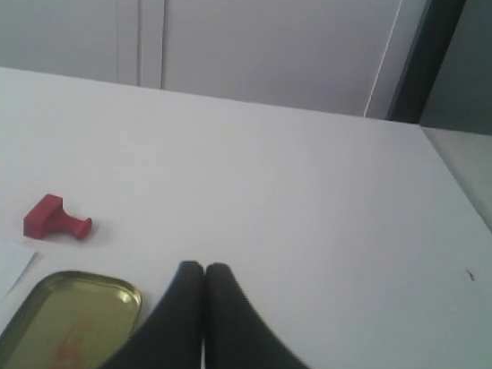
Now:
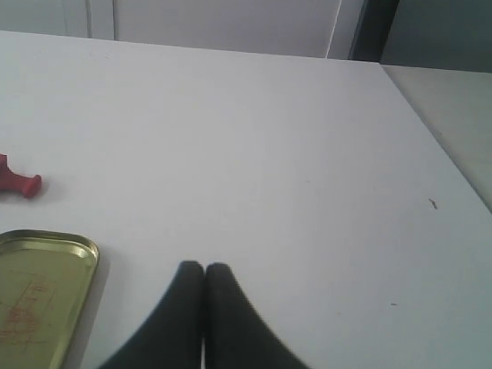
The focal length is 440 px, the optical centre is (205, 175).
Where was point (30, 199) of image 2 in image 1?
[81, 240]
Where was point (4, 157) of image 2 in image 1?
[61, 199]
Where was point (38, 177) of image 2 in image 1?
[89, 220]
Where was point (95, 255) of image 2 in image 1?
[137, 301]
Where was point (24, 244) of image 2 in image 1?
[74, 285]
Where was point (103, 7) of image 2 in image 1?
[154, 57]
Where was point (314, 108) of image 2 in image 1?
[351, 168]
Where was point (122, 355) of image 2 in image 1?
on the gripper
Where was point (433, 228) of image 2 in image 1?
[468, 300]
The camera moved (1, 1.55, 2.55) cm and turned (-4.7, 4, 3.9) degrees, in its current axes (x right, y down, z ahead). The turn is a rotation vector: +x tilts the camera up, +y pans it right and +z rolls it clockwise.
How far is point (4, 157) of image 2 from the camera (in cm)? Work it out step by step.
Match in image 1: (61, 199)
Lens distortion: small
With the camera's turn undone = (61, 199) rotated by (4.7, -4, -3.9) degrees = (27, 174)
Shift in x = 27 - 4 = 23 px
Pixels from centre = 27 - 205 = -178 px
Depth = (focal length * move right - pixels from centre * move ahead) / shift = (440 * 1 - (-178) * 2.55) / 23 = (440 - (-453.9)) / 23 = 893.9 / 23 = 38.9 cm
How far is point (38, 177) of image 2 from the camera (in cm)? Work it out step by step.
Match in image 1: (89, 220)
Lens distortion: small
With the camera's turn undone = (89, 220) rotated by (4.7, -4, -3.9) degrees = (58, 193)
Shift in x = 58 - 38 = 20 px
Pixels from centre = 58 - 205 = -147 px
Depth = (focal length * move right - pixels from centre * move ahead) / shift = (440 * 1 - (-147) * 2.55) / 20 = (440 - (-374.85)) / 20 = 814.85 / 20 = 40.7 cm
